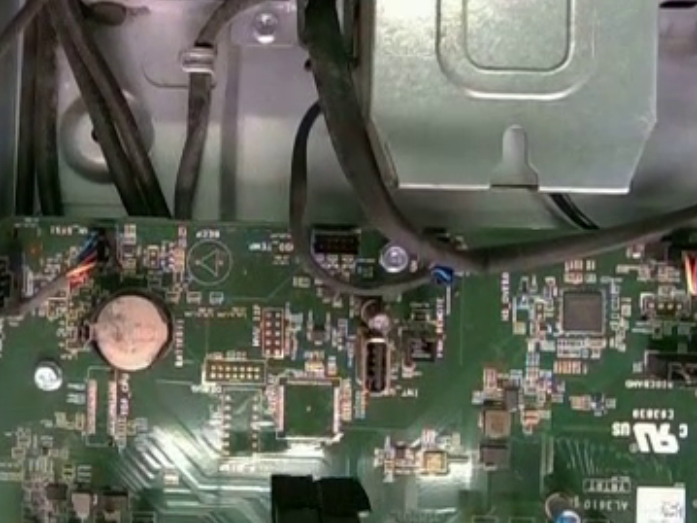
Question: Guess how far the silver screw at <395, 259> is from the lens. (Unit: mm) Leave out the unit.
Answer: 210

